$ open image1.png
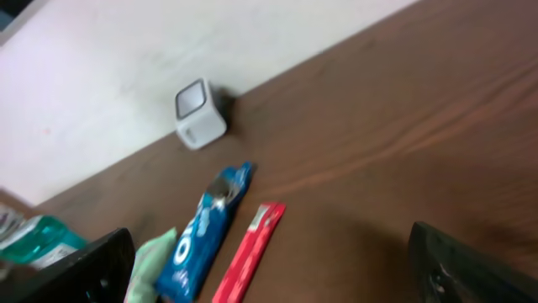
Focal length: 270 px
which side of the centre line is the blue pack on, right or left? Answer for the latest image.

left

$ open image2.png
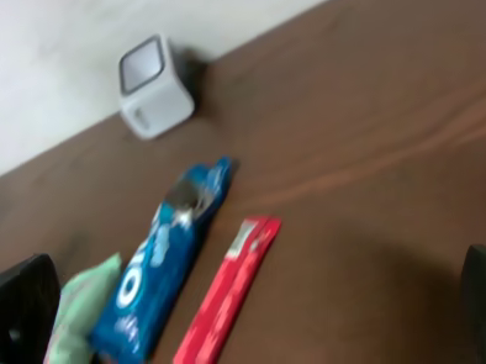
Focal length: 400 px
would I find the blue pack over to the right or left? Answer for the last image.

left

